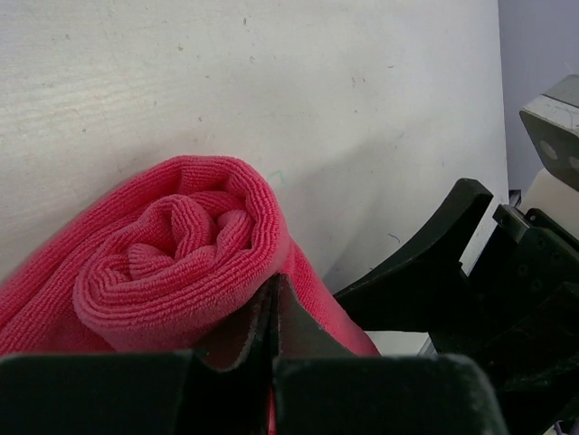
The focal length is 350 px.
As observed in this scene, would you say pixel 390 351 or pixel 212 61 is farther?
pixel 390 351

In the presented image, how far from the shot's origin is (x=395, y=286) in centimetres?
20.0

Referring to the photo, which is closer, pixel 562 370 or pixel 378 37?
pixel 562 370

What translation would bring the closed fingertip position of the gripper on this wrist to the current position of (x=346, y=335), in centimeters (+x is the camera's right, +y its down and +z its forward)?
(3.1, 2.7, 1.1)

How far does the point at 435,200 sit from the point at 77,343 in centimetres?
34.9

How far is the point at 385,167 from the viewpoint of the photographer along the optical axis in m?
0.29

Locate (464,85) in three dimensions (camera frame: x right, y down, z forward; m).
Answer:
(0.213, -0.169, 0.440)

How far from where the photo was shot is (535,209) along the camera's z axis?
0.17 meters

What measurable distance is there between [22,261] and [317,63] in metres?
0.19

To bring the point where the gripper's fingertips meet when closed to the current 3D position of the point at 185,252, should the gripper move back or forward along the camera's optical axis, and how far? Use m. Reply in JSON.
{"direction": "back", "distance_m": 0.036}

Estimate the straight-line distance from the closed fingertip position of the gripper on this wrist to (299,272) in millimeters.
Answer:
10

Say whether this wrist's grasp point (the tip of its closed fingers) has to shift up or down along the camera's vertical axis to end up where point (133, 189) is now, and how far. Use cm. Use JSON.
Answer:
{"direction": "up", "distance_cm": 3.6}

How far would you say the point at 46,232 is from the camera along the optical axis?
0.387ft

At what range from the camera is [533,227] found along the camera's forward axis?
15.8 cm

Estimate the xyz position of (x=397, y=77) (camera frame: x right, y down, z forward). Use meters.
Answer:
(0.088, -0.123, 0.303)

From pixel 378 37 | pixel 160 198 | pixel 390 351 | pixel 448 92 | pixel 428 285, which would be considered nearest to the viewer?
pixel 160 198

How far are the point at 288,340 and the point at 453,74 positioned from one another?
1.392ft

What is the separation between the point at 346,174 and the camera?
0.823 ft

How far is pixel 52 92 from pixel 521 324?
0.617 ft

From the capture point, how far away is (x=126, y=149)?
0.14 metres

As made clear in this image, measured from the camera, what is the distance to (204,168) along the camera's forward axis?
5.13 inches

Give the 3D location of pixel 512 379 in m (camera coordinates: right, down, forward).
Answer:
(0.080, 0.059, 0.129)

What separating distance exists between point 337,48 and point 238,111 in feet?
0.34

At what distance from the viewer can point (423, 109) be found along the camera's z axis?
0.35 metres

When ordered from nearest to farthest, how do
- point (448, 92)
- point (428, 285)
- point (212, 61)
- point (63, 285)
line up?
point (63, 285) < point (212, 61) < point (428, 285) < point (448, 92)

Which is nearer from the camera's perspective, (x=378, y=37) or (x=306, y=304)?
(x=306, y=304)

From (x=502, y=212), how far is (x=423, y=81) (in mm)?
209
